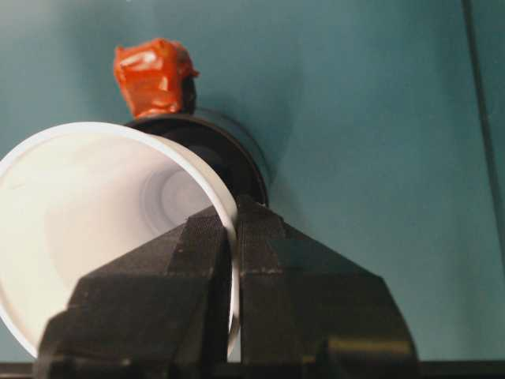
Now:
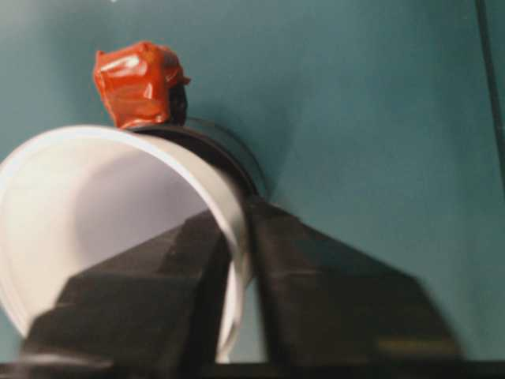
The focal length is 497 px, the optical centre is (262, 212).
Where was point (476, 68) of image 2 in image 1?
[463, 62]
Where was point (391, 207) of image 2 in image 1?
[384, 191]
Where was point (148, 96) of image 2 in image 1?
[163, 88]
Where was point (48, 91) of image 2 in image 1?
[68, 82]
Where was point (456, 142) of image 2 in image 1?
[444, 131]
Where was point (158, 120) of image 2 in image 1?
[172, 110]
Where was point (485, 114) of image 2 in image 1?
[471, 105]
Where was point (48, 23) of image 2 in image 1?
[69, 20]
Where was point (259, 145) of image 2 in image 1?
[263, 133]
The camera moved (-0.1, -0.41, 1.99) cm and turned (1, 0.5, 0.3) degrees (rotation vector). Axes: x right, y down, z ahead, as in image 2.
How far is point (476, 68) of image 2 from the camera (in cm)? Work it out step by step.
Same point in image 1: (463, 62)
Lens distortion: small
Without the rotation = (463, 62) rotated by (-1, -0.5, -0.3) degrees = (456, 71)
Parallax in x = 456 - 476 = -20 px
Pixels from centre = 456 - 262 = 194 px
Depth = (focal length · move right - pixels from centre · move ahead) / parallax = (497 · (-0.1) - 194 · 1.99) / (-20) = (-49.7 - 386.06) / (-20) = -435.76 / (-20) = 21.8 cm
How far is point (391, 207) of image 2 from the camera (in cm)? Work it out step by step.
Same point in image 1: (384, 191)
Lens distortion: small
Without the rotation = (384, 191) rotated by (-1, -0.5, -0.3) degrees = (379, 199)
Parallax in x = 379 - 391 = -12 px
Pixels from centre = 379 - 262 = 117 px
Depth = (focal length · move right - pixels from centre · move ahead) / parallax = (497 · (-0.1) - 117 · 1.99) / (-12) = (-49.7 - 232.83) / (-12) = -282.53 / (-12) = 23.5 cm
